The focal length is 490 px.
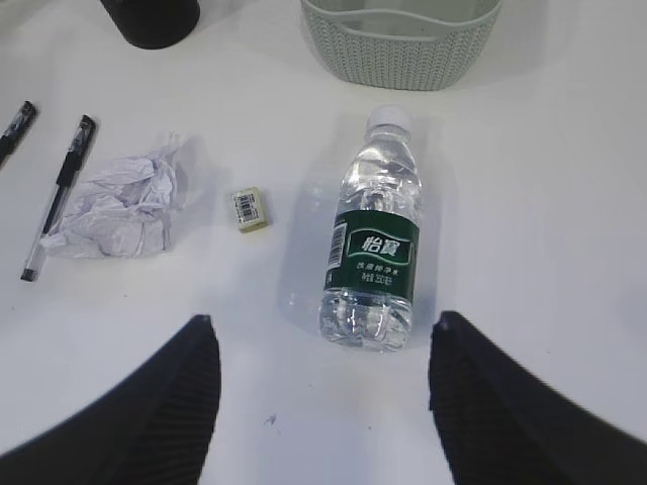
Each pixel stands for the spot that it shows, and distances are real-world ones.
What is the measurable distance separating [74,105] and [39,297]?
178 millimetres

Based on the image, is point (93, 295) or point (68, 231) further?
point (93, 295)

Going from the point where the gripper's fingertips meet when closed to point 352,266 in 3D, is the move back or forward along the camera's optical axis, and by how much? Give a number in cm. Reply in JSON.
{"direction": "forward", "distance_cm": 19.2}

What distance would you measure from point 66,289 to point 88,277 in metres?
0.019

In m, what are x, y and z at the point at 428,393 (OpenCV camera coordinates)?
(0.069, 0.115, 0.336)

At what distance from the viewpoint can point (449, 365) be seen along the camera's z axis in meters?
0.102

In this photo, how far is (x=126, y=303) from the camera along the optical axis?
381mm

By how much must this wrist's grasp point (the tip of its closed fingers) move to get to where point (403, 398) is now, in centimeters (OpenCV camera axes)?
(5.4, 9.2, 21.3)

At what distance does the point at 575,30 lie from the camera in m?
0.428

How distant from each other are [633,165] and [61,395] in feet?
1.494

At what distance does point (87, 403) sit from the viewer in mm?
356

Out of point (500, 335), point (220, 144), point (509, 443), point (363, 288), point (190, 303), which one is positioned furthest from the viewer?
point (220, 144)

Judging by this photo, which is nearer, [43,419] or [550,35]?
[43,419]

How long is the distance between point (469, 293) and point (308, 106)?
205mm

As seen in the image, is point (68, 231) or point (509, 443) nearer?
point (509, 443)

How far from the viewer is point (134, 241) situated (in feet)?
1.235

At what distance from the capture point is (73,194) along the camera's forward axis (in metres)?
0.421

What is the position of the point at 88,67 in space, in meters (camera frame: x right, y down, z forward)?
(-0.223, -0.148, 0.472)

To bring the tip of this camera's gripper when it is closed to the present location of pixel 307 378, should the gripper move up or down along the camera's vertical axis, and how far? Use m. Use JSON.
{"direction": "down", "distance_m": 0.082}

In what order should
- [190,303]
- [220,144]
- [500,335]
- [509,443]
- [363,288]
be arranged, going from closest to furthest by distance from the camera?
[509,443] → [363,288] → [500,335] → [190,303] → [220,144]

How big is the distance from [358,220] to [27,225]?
0.929ft

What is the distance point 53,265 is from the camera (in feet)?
1.311

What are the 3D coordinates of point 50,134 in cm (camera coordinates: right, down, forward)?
(-24.6, -8.0, 44.7)

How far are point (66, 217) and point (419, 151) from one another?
0.274 m

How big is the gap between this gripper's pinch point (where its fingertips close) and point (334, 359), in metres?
0.238

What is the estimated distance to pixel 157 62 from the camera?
46.6cm

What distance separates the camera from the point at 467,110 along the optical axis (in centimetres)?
41.1
